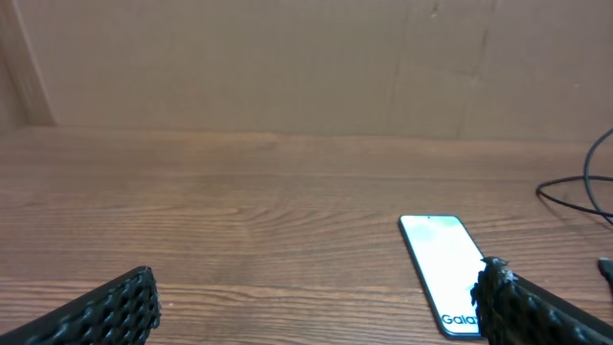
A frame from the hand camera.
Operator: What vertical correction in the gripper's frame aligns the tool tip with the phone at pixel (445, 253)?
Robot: Down: 0.147 m
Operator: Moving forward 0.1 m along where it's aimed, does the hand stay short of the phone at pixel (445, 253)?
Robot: Yep
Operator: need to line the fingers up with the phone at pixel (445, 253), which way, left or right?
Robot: Right
